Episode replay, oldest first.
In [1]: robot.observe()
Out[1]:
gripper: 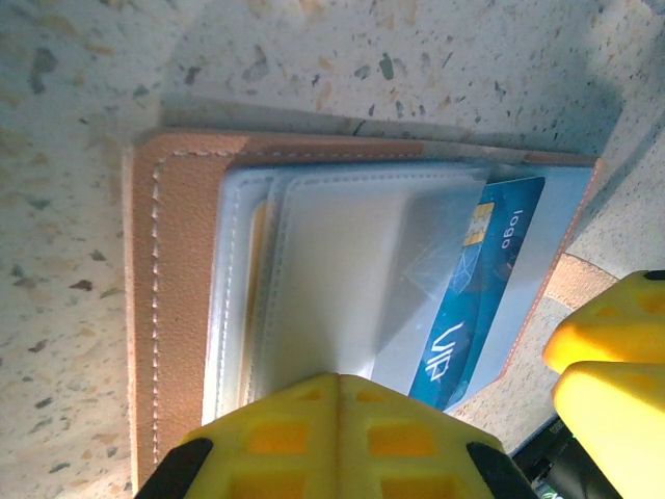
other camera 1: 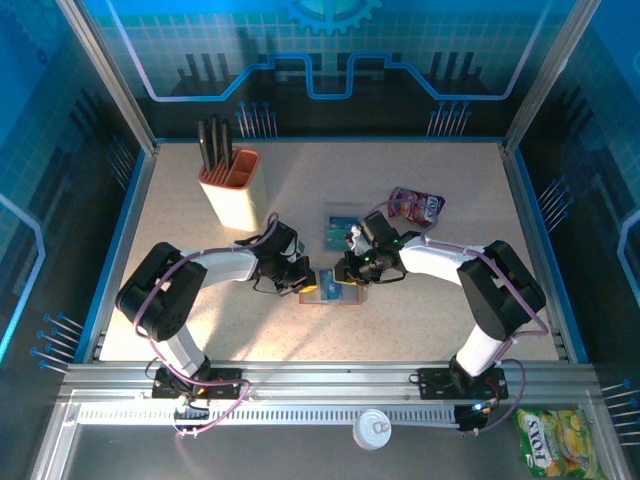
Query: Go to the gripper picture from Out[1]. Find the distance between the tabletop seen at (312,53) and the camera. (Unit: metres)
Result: 0.065
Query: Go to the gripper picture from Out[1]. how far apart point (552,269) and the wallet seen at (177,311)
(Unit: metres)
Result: 0.148
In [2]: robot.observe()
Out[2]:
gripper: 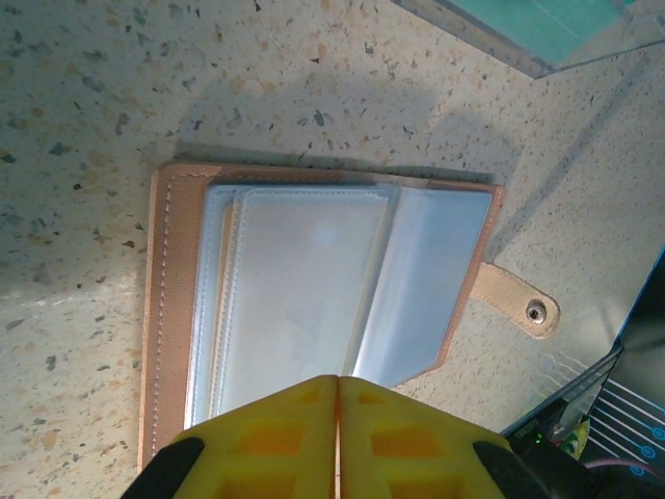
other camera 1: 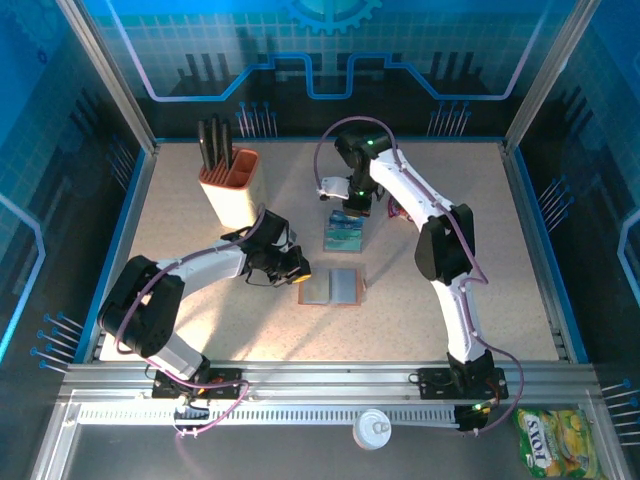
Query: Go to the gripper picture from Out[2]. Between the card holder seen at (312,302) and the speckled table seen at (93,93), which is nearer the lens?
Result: speckled table
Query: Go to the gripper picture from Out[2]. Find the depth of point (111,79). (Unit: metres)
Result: 0.085
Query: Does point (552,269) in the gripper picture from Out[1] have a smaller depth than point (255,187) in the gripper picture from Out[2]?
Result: No.
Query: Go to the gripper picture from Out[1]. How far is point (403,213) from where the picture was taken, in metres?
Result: 0.082
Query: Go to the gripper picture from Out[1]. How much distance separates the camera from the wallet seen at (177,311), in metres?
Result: 0.065
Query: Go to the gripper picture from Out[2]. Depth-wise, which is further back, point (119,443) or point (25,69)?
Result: point (119,443)
